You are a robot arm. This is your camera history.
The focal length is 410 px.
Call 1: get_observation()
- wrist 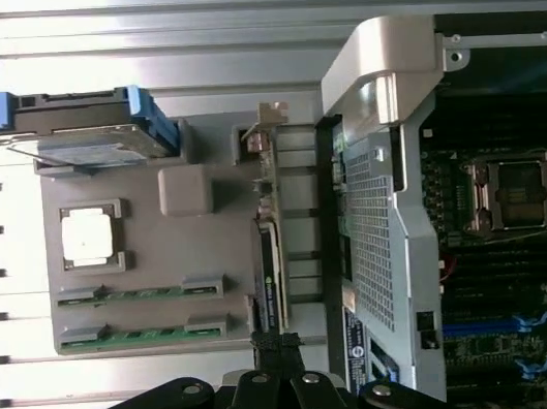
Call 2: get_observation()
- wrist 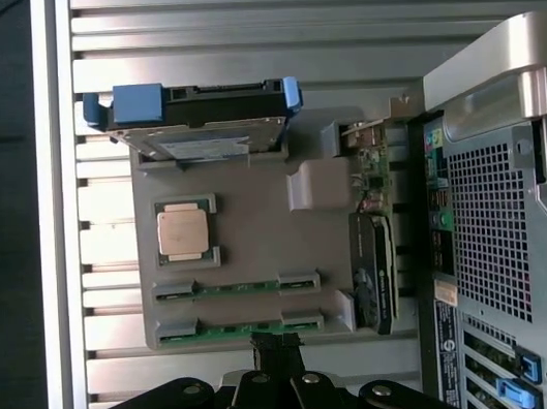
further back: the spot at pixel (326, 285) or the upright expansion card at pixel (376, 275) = the spot at pixel (326, 285)
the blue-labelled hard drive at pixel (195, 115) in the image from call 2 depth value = 22 cm
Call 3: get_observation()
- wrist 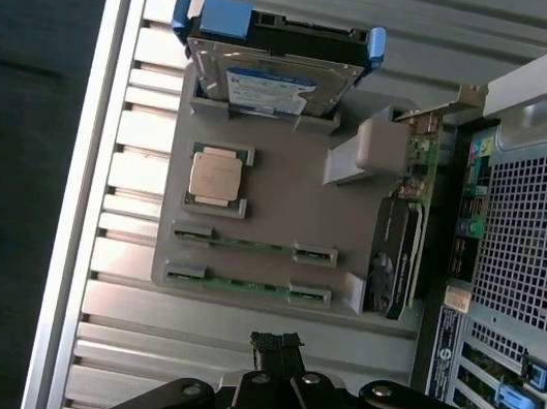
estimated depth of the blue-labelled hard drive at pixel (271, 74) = 26 cm
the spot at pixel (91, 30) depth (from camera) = 121 cm
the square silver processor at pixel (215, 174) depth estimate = 35 cm
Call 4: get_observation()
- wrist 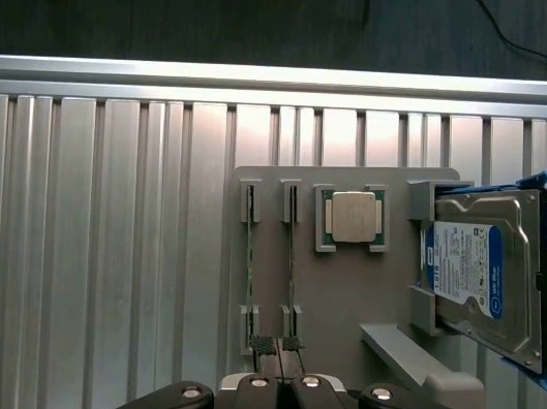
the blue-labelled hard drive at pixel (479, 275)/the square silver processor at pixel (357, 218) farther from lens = the square silver processor
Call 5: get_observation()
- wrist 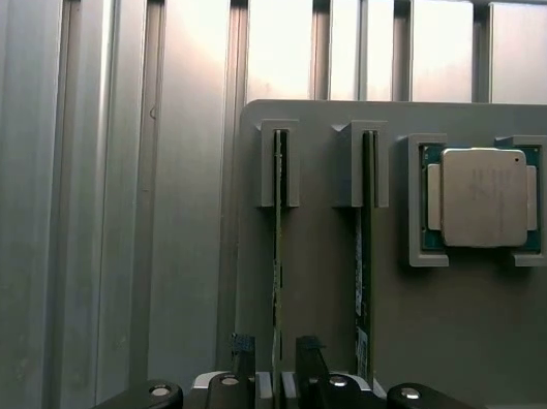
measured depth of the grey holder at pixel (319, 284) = 19 cm
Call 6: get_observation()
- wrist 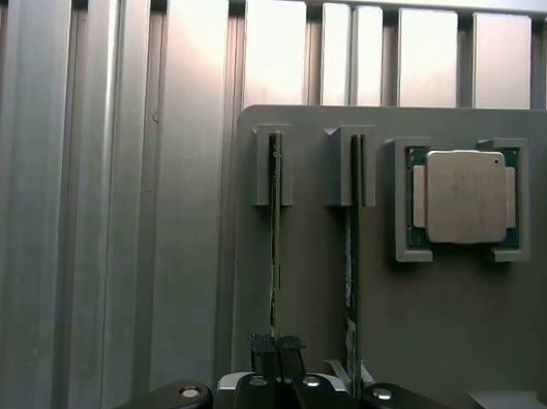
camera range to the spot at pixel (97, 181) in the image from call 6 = 20 cm
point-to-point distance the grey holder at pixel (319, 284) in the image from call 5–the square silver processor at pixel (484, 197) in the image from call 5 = 8 cm
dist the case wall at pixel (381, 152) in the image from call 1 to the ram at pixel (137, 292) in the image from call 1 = 25 cm
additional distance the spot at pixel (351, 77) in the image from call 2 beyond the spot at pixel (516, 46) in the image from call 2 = 16 cm
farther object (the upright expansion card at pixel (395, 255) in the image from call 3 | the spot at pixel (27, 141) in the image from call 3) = the spot at pixel (27, 141) in the image from call 3
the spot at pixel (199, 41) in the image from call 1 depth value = 38 cm
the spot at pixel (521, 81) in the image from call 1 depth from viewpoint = 34 cm
